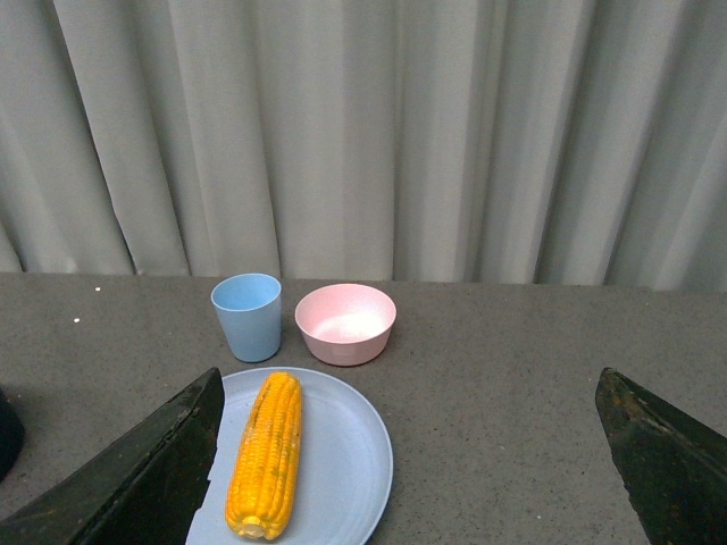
Question: Any idea how wide the cup at (251, 294) is? Use cm.
Answer: 6.8 centimetres

Question: Any idea how wide the bowl at (344, 320) is? Use cm.
Answer: 11.3 centimetres

Question: Longest visible extent of the cup at (251, 294)? Use cm.
Answer: 10.2 centimetres

Question: Tell me the distance from the viewpoint to the bowl at (344, 320). Use cm.
Answer: 58.6 centimetres

Question: Looking at this photo, what's the depth of the corn at (261, 494)? Use cm.
Answer: 32.5 centimetres

Question: Kindly provide the distance between the cup at (251, 294) and the bowl at (344, 320). Use cm.
Answer: 12.3 centimetres

